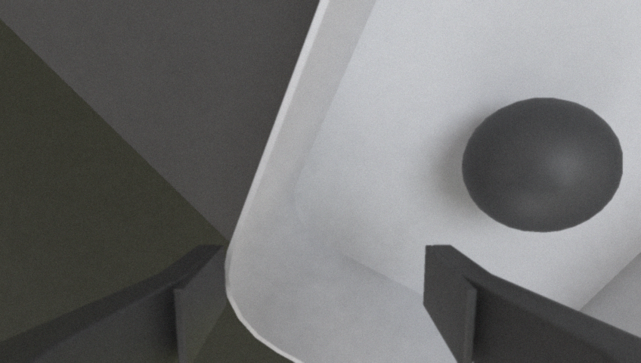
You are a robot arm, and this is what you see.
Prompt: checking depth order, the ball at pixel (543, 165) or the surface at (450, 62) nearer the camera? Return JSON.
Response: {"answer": "ball at pixel (543, 165)"}

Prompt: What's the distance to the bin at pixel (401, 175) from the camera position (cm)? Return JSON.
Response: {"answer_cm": 17.6}

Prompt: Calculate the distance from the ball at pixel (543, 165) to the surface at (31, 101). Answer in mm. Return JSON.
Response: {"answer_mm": 741}

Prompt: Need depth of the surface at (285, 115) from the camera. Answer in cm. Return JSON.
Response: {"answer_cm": 9.6}

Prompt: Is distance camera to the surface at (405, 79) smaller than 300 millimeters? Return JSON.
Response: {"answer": true}

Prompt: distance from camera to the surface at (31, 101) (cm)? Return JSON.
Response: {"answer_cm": 56.5}

